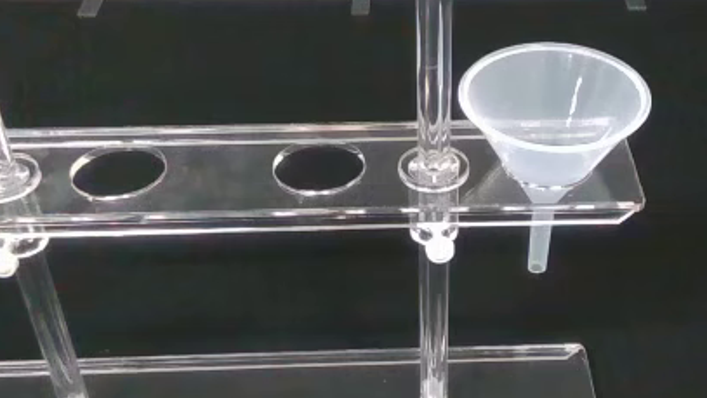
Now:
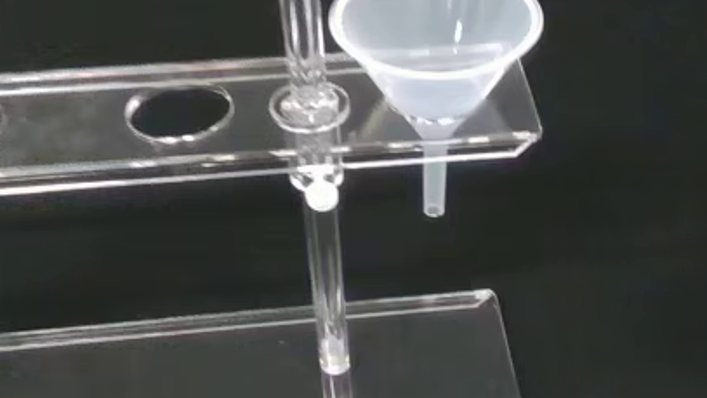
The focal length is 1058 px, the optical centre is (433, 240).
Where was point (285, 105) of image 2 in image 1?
[412, 165]
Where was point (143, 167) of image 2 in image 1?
[285, 216]
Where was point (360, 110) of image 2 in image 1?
[477, 172]
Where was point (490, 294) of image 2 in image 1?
[580, 348]
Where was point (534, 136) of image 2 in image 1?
[637, 206]
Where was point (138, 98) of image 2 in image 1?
[282, 153]
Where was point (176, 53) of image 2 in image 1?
[291, 104]
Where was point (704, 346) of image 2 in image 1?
out of view
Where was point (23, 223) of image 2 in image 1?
[151, 256]
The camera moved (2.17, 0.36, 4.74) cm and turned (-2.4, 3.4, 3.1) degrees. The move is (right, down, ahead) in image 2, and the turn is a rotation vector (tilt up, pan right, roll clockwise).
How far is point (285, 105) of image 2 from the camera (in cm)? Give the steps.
In image 1: (412, 165)
Lens distortion: small
Without the rotation = (412, 165) rotated by (2.4, -3.4, -3.1) degrees = (344, 123)
Disparity in x = 344 - 285 = 59 px
Pixels from centre = 344 - 433 = -89 px
Depth = (focal length × move right - pixels from centre × move ahead) / disparity = (1058 × 2.17 - (-89) × 4.74) / 59 = (2295.86 - (-421.86)) / 59 = 2717.72 / 59 = 46.1 cm
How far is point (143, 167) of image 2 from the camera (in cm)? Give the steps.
In image 1: (285, 216)
Lens distortion: small
Without the rotation = (285, 216) rotated by (2.4, -3.4, -3.1) degrees = (218, 181)
Disparity in x = 218 - 143 = 75 px
Pixels from centre = 218 - 433 = -215 px
Depth = (focal length × move right - pixels from centre × move ahead) / disparity = (1058 × 2.17 - (-215) × 4.74) / 75 = (2295.86 - (-1019.1)) / 75 = 3314.96 / 75 = 44.2 cm
